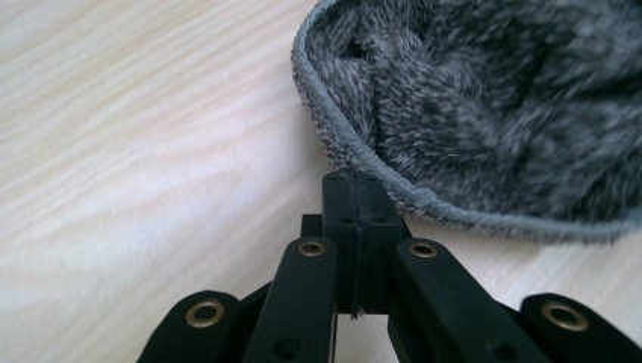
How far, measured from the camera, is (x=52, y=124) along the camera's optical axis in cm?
13.2

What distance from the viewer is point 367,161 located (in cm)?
9.6

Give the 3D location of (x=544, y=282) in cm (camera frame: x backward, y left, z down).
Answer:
(-11.5, -7.9, 3.5)

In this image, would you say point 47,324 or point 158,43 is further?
point 158,43

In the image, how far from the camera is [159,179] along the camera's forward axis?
0.12m

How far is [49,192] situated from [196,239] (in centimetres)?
5.9

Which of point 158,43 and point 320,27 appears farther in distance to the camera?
point 158,43

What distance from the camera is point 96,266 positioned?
11.2cm

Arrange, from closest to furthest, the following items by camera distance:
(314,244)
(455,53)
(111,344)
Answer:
(314,244)
(111,344)
(455,53)

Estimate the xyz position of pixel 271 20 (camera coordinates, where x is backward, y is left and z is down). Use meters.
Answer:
(-0.158, 0.024, -0.078)

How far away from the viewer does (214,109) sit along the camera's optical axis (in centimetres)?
13.8

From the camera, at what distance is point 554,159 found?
0.377ft

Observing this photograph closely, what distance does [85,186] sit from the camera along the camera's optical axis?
123mm

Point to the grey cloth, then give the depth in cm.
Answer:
[517, 99], 11.4 cm

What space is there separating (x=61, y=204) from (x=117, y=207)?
0.067 feet

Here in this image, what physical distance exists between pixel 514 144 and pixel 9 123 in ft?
0.62

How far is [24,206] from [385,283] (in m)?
0.13

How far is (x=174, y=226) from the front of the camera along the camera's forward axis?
11.8 cm
